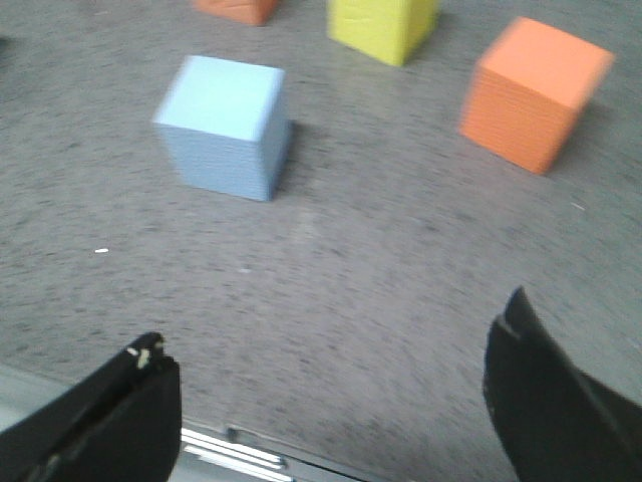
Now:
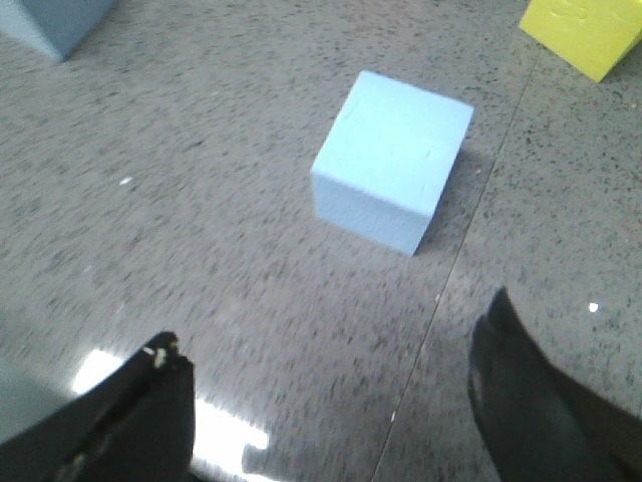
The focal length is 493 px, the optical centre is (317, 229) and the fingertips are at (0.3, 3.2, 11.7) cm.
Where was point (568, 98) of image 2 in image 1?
[376, 80]
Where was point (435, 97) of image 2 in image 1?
[254, 67]
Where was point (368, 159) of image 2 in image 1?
[204, 110]
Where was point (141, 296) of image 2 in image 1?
[30, 263]
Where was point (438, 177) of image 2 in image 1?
[259, 116]
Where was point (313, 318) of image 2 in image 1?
[187, 259]
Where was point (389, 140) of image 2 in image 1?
[220, 96]
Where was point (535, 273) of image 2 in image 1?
[366, 201]
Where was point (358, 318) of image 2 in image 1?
[227, 254]
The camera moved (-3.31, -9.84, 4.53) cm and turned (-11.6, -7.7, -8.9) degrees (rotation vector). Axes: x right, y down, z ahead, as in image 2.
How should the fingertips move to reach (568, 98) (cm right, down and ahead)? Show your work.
In image 1: (376, 80)
Lens distortion: small
Corrected for the turn = (376, 80) rotated by (11.6, 7.7, 8.9) degrees = (487, -26)
Disparity in y = -26 - 98 = -124 px
Pixels from centre = -26 - 229 = -255 px
Depth = (focal length · move down - pixels from centre · move ahead) / disparity = (493 · (-9.84) - (-255) · 4.53) / (-124) = (-4851.12 - (-1155.15)) / (-124) = -3695.97 / (-124) = 29.8 cm
Right of the camera ≈ 15.0 cm
Down from the camera ≈ -7.8 cm
Offset = (right, down, depth) - fingertips = (15.0, -7.8, 29.8) - (0.3, 3.2, 11.7) = (14.7, -11.0, 18.1) cm
Is that point where the fingertips would close? no
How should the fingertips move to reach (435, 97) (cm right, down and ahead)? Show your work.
In image 1: (254, 67)
Lens distortion: small
Corrected for the turn = (254, 67) rotated by (11.6, 7.7, 8.9) degrees = (354, -55)
Disparity in y = -55 - 97 = -152 px
Pixels from centre = -55 - 229 = -284 px
Depth = (focal length · move down - pixels from centre · move ahead) / disparity = (493 · (-9.84) - (-284) · 4.53) / (-152) = (-4851.12 - (-1286.52)) / (-152) = -3564.6 / (-152) = 23.5 cm
Right of the camera = (x - centre x) · depth / focal length = (435 - 317) · 23.5 / 493 = 5.6 cm
Down from the camera = (y - centre y) · depth / focal length = (97 - 229) · 23.5 / 493 = -6.3 cm
Offset = (right, down, depth) - fingertips = (5.6, -6.3, 23.5) - (0.3, 3.2, 11.7) = (5.3, -9.5, 11.8) cm
Is that point where the fingertips would close? no
